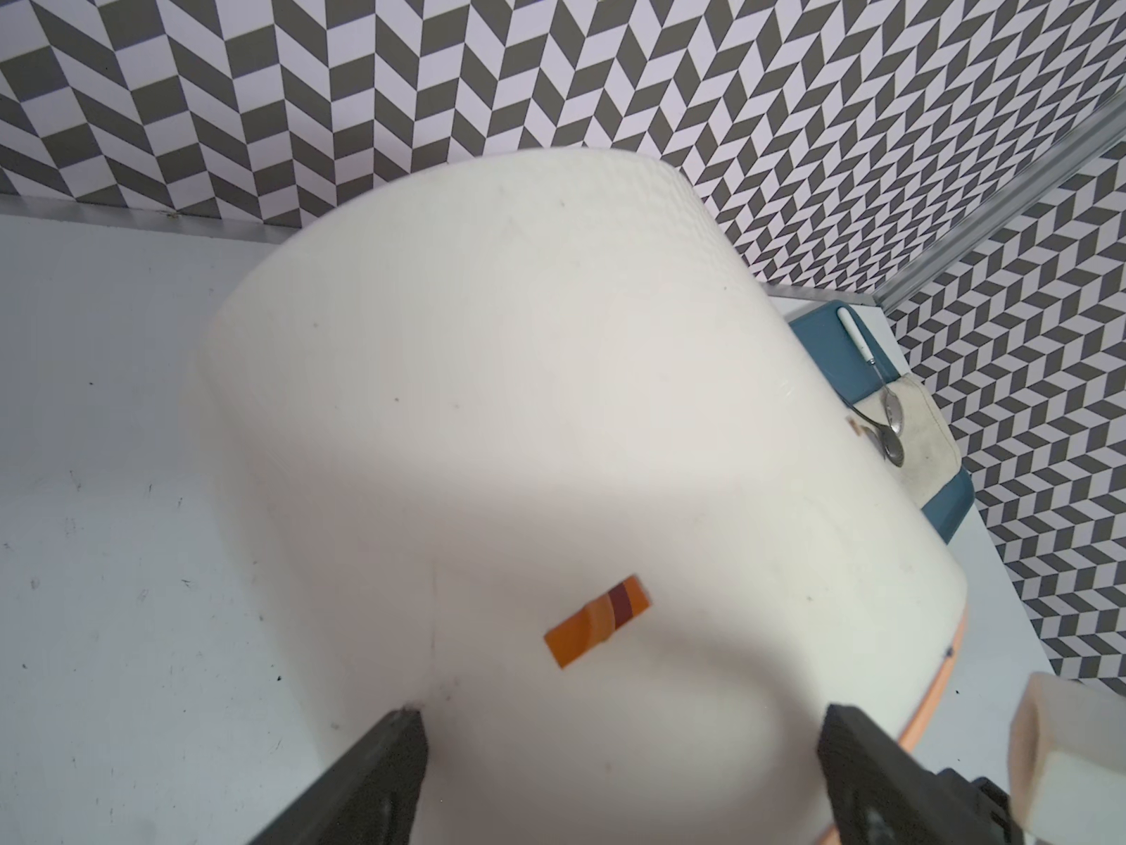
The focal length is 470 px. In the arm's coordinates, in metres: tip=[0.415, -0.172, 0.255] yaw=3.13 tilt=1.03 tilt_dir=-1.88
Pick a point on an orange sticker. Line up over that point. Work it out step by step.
Orange sticker: pixel (597, 617)
Spot straight below the gripper: (587, 710)
Offset right in the image ≈ 0.000 m
Offset up in the image ≈ 0.015 m
Image right, in the arm's axes = (cos(yaw), sin(yaw)) = (cos(3.13), sin(3.13)) = (-1.000, 0.012)
Image up, in the arm's axes = (-sin(yaw), cos(yaw)) = (-0.012, -1.000)
Move = offset right × image right + offset up × image up = 0.000 × (-1.000, 0.012) + 0.015 × (-0.012, -1.000) = (0.000, -0.015) m
Target = tip + move = (0.415, -0.172) + (0.000, -0.015) = (0.415, -0.187) m
Length of the move = √(0.000² + (-0.015)²) = 0.015 m
Lined up to begin with (within 0.02 m)? 0.015 < 0.02, so yes
